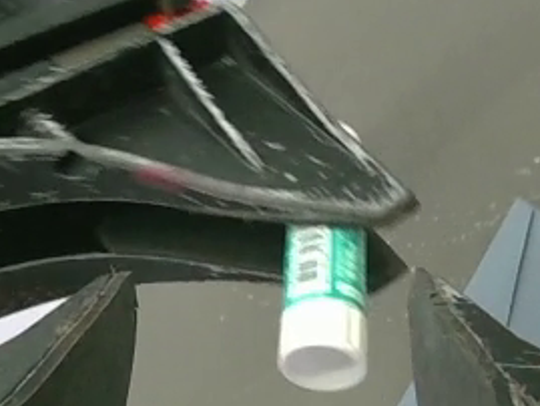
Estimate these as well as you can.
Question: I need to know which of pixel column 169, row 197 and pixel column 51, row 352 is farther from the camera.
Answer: pixel column 169, row 197

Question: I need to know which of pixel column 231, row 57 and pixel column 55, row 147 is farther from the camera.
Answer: pixel column 231, row 57

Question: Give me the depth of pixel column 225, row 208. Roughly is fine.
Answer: about 8 in

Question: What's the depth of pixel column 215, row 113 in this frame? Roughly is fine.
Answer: about 8 in

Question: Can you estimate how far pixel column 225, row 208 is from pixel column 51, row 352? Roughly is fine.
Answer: about 4 in

